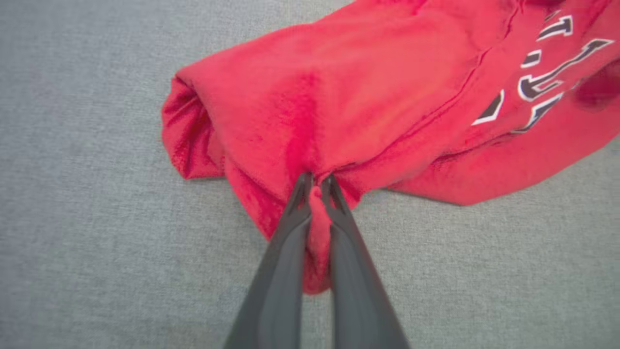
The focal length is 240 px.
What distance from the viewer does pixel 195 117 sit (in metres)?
0.130

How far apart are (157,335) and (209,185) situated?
7.8 centimetres

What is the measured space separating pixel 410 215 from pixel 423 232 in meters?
0.012

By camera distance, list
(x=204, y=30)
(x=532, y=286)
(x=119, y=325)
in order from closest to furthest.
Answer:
(x=119, y=325)
(x=532, y=286)
(x=204, y=30)

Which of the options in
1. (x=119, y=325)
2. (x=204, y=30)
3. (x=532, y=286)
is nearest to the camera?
(x=119, y=325)

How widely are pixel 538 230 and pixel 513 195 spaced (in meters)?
0.027

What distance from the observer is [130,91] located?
0.487 feet

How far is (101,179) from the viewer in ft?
0.419

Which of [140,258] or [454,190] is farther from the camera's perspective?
[454,190]

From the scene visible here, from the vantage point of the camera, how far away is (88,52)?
15.7 cm

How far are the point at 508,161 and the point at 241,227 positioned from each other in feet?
0.576

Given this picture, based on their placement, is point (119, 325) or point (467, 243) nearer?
point (119, 325)

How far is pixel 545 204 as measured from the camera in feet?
0.505

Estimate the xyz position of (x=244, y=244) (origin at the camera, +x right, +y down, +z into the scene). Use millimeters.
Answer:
(-36, 42, 128)

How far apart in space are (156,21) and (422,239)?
243 mm

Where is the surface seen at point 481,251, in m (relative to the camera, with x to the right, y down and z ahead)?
(0.102, 0.051, 0.140)

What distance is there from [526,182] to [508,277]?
0.219 feet

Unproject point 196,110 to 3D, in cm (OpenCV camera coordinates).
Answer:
(-6.4, -3.2, 13.0)

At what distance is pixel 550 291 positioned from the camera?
138mm

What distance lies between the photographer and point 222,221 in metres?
0.129

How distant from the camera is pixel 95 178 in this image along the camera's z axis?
0.418ft

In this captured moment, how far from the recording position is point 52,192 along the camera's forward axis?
12.2cm
